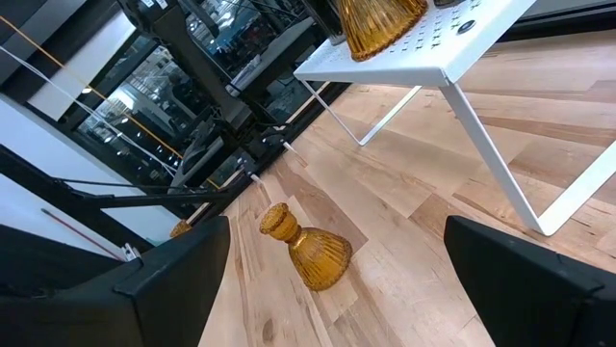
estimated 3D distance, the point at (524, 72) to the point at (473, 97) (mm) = 57
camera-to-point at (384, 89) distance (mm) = 598
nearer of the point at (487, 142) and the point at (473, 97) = point at (487, 142)
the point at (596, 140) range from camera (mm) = 241
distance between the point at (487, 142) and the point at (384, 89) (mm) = 443
